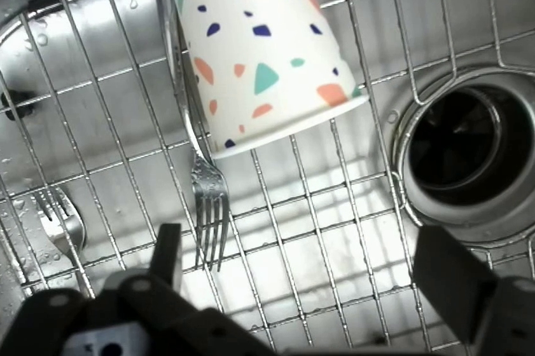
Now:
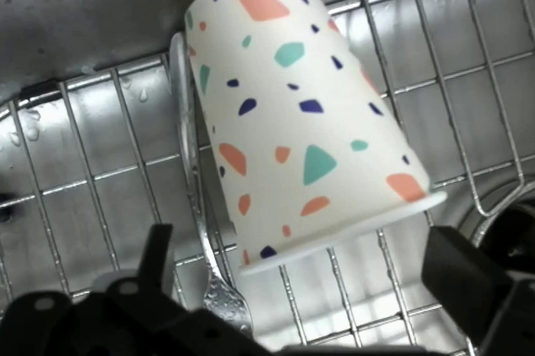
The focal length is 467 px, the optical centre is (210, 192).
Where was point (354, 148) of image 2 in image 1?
[293, 65]
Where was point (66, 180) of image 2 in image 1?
[75, 81]
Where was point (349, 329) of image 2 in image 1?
[304, 195]
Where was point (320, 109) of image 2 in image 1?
[268, 33]
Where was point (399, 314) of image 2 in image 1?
[343, 183]
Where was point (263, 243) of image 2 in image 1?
[226, 136]
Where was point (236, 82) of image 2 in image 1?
[204, 8]
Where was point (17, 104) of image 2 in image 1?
[26, 16]
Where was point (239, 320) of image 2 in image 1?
[218, 189]
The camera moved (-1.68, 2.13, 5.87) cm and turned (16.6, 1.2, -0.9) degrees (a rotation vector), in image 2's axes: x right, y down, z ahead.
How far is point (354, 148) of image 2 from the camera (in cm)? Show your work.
In image 1: (293, 65)
Lens distortion: small
With the camera's turn undone = (293, 65) rotated by (-16.6, -1.2, 0.9) degrees = (281, 205)
Disparity in x = 281 - 354 = -73 px
Pixels from centre = 281 - 210 = 71 px
Depth = (focal length * move right - pixels from centre * move ahead) / disparity = (467 * (-1.68) - 71 * 5.87) / (-73) = (-784.56 - 416.77) / (-73) = -1201.33 / (-73) = 16.5 cm
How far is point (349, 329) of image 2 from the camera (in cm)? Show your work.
In image 1: (304, 195)
Lens distortion: small
With the camera's turn undone = (304, 195) rotated by (-16.6, -1.2, 0.9) degrees = (297, 336)
Disparity in x = 297 - 349 = -52 px
Pixels from centre = 297 - 210 = 87 px
Depth = (focal length * move right - pixels from centre * move ahead) / disparity = (467 * (-1.68) - 87 * 5.87) / (-52) = (-784.56 - 510.69) / (-52) = -1295.25 / (-52) = 24.9 cm
